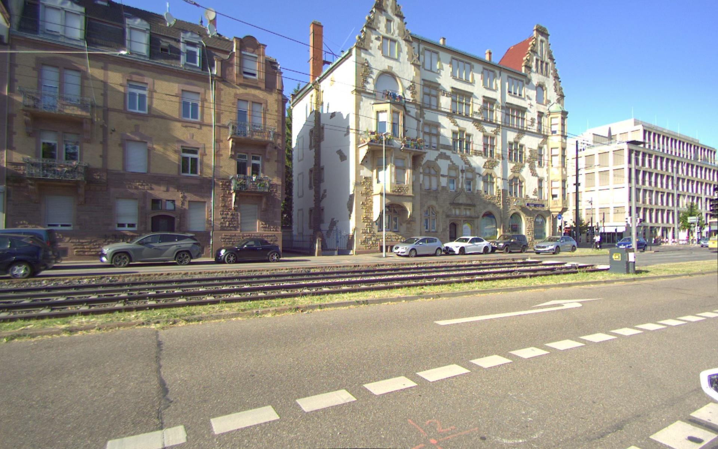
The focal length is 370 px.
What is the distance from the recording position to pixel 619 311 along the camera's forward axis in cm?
671

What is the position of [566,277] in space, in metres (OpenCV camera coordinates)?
(5.78, 1.37, 10.41)

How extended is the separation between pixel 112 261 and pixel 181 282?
9524 mm

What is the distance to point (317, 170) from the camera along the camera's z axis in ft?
115

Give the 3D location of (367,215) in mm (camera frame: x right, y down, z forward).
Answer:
(432, -892, 29879)

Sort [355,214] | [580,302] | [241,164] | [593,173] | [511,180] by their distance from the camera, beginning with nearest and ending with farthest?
[580,302]
[355,214]
[241,164]
[511,180]
[593,173]

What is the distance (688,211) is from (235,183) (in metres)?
87.5

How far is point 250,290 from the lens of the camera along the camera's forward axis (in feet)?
32.5

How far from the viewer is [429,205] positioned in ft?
112

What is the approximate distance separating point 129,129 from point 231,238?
8533 mm

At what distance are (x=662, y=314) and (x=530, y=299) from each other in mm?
2155

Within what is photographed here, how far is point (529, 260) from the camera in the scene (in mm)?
18861

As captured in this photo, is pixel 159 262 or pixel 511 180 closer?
pixel 159 262

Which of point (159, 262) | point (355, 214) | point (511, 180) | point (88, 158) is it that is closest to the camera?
point (159, 262)

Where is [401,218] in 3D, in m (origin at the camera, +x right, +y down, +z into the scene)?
(3.38, -0.73, 31.52)

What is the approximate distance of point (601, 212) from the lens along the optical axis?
77.4 metres

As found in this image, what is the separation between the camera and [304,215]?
121 feet

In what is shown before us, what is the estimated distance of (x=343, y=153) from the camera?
101ft

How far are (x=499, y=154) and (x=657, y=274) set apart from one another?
92.3 feet

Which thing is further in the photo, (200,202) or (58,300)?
(200,202)

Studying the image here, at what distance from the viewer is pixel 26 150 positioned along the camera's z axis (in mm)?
19445

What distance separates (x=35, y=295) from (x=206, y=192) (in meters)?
15.7

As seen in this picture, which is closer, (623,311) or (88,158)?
(623,311)
